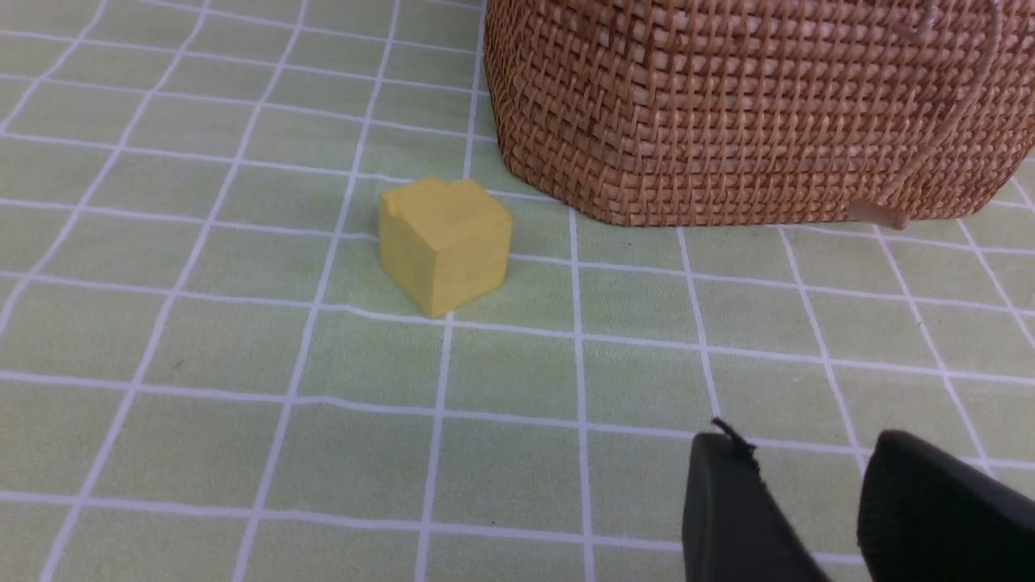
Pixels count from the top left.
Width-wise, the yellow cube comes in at 49 mm.
